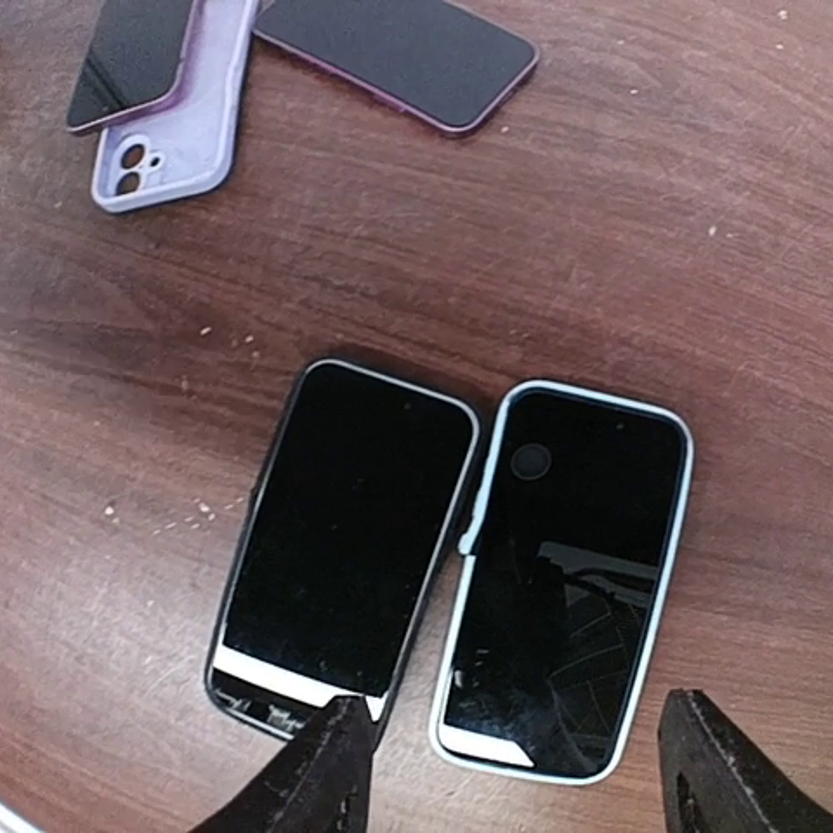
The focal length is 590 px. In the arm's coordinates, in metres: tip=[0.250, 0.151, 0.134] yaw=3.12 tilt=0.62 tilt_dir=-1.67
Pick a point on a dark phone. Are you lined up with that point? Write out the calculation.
Dark phone: at (363, 478)
Going straight down, the gripper lands at: (498, 626)
Gap right in the picture ≈ -0.048 m
Gap up in the picture ≈ 0.055 m
Picture right, in the arm's axes = (cos(yaw), sin(yaw)) = (cos(3.12), sin(3.12)) = (-1.000, 0.022)
Picture up, in the arm's axes = (-sin(yaw), cos(yaw)) = (-0.022, -1.000)
Move = gap right × picture right + gap up × picture up = -0.048 × (-1.000, 0.022) + 0.055 × (-0.022, -1.000) = (0.047, -0.056) m
Goal = tip + move = (0.250, 0.151) + (0.047, -0.056) = (0.297, 0.095) m
Distance to move = √(0.047² + (-0.056)²) = 0.073 m
Lined up (within 0.02 m)? 0.073 ≥ 0.02, so no
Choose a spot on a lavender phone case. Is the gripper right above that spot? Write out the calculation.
Lavender phone case: at (186, 137)
Going straight down, the gripper lands at: (498, 626)
Gap right in the picture ≈ -0.151 m
Gap up in the picture ≈ 0.218 m
Picture right, in the arm's axes = (cos(yaw), sin(yaw)) = (cos(3.12), sin(3.12)) = (-1.000, 0.022)
Picture up, in the arm's axes = (-sin(yaw), cos(yaw)) = (-0.022, -1.000)
Move = gap right × picture right + gap up × picture up = -0.151 × (-1.000, 0.022) + 0.218 × (-0.022, -1.000) = (0.146, -0.221) m
Goal = tip + move = (0.250, 0.151) + (0.146, -0.221) = (0.396, -0.070) m
Distance to move = √(0.146² + (-0.221)²) = 0.265 m
Lined up (within 0.02 m)? 0.265 ≥ 0.02, so no
